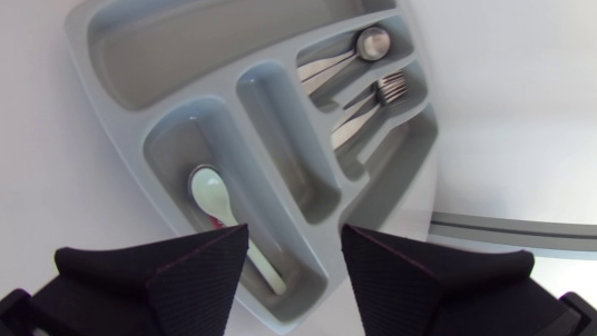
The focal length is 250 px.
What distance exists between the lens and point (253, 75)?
17.2 cm

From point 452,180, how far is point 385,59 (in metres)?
0.542

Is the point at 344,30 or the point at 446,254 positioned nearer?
the point at 446,254

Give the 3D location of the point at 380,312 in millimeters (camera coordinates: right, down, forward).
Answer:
(30, 53, 78)

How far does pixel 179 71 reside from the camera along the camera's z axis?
155mm

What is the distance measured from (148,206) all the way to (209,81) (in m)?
0.091

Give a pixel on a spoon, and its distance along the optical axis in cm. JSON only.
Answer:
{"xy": [215, 195], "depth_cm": 17.0}

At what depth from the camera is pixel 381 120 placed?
0.962 feet

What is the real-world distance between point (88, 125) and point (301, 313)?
217mm

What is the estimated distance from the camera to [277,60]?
160mm

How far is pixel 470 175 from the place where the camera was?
0.607 meters

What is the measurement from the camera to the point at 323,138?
188 millimetres

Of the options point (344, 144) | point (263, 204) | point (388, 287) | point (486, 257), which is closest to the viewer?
point (486, 257)

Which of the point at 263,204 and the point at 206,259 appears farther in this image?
the point at 263,204

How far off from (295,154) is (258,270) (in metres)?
0.102

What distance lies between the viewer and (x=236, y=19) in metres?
0.183

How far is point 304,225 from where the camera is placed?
183 millimetres

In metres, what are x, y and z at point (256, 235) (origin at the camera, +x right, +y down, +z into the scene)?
(-0.033, 0.054, 0.197)
